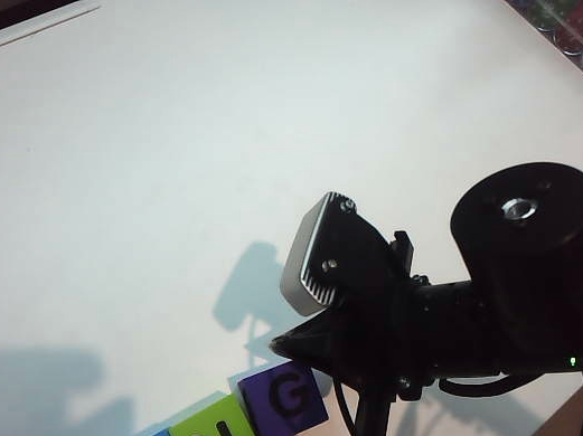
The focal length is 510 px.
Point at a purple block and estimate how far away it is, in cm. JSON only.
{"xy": [281, 396], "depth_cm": 36.9}
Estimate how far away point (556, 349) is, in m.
0.248
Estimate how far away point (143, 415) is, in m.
0.392
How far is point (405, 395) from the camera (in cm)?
30.3
